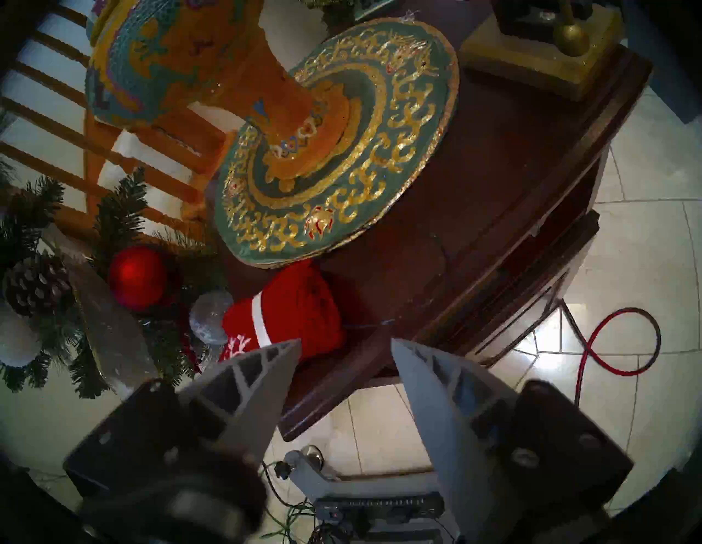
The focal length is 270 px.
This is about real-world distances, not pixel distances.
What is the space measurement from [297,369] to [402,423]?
0.748 meters

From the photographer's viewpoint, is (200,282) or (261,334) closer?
(261,334)

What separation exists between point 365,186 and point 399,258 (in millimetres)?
55

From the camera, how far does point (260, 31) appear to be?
14.3 centimetres

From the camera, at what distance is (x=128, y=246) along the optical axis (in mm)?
279

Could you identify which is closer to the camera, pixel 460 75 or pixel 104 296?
pixel 460 75

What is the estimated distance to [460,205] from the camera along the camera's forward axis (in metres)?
0.132

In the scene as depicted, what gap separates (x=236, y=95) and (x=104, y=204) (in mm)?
225

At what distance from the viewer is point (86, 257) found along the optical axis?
26.1 centimetres

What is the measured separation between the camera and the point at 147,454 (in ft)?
0.158

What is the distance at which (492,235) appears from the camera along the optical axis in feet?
0.396

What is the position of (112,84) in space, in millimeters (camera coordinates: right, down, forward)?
(-109, -87, 95)

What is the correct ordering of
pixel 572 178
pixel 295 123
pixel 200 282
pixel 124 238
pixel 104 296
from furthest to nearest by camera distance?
pixel 200 282 → pixel 124 238 → pixel 104 296 → pixel 295 123 → pixel 572 178

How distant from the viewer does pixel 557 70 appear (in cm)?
10.2

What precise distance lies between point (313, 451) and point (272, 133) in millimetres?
1016

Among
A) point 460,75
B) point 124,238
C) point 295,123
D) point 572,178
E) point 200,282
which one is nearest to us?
point 572,178

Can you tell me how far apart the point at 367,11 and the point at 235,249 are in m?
0.277

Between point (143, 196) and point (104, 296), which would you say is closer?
point (104, 296)

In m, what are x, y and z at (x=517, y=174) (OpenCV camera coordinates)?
(0.083, -0.046, 0.120)

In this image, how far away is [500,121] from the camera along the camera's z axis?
13.1 cm

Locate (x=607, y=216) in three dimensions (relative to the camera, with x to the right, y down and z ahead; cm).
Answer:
(70.5, -14.3, 59.7)

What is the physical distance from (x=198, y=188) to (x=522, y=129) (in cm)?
77.3

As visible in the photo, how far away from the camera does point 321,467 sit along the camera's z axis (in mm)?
849
